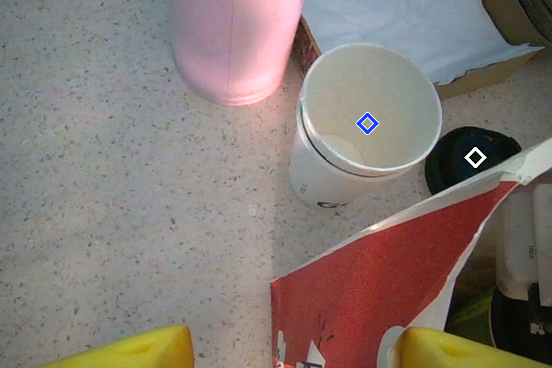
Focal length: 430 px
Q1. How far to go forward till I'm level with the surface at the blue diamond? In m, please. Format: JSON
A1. {"answer_m": 0.247}

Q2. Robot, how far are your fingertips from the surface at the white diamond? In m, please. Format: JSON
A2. {"answer_m": 0.327}

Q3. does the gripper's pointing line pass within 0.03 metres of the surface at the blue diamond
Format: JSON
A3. {"answer": false}

